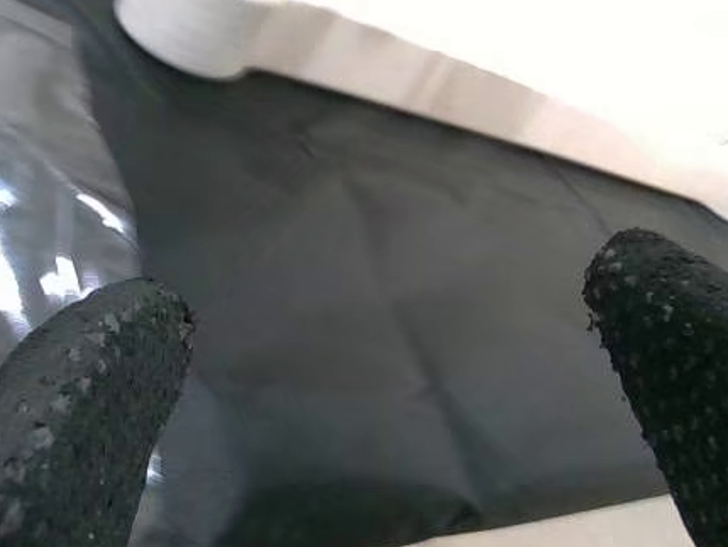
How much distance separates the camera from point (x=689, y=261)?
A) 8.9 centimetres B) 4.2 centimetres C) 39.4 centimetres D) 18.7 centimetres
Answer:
A) 8.9 centimetres
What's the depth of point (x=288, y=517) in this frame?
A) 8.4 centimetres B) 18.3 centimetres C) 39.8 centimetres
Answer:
B) 18.3 centimetres
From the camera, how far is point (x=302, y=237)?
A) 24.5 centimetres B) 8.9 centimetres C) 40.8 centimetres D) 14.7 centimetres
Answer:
A) 24.5 centimetres
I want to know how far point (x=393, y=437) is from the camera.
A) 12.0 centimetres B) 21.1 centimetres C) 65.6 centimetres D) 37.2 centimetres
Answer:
B) 21.1 centimetres
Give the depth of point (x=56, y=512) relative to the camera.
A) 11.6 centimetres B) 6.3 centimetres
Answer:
B) 6.3 centimetres
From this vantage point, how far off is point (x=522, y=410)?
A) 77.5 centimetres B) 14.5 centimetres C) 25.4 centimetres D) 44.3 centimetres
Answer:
C) 25.4 centimetres
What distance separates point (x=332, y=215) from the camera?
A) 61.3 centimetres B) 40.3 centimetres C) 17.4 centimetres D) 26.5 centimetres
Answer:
D) 26.5 centimetres
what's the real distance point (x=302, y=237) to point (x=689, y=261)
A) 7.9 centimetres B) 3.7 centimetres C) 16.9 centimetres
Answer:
C) 16.9 centimetres
